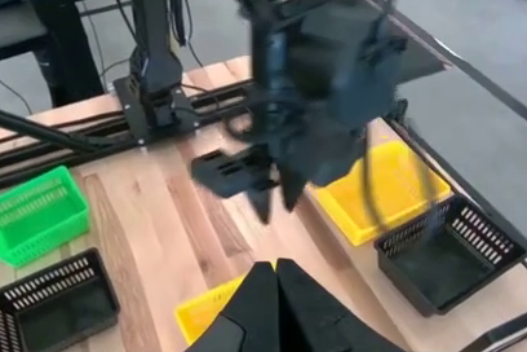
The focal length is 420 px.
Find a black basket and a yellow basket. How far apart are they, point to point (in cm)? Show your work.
Black basket: pixel (438, 265), depth ≈ 56.4 cm
Yellow basket: pixel (398, 194), depth ≈ 63.4 cm
Gap across the image ≈ 10.3 cm
Depth gap = 63.4 - 56.4 = 7.0 cm
Straight-line distance = √(gap across the image² + depth gap²) = √(10.3² + 7.0²) = 12.5 cm
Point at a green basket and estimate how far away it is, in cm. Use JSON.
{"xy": [34, 218], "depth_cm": 70.2}
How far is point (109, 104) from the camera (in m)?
0.867
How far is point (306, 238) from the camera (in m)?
0.642
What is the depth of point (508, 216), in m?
1.682
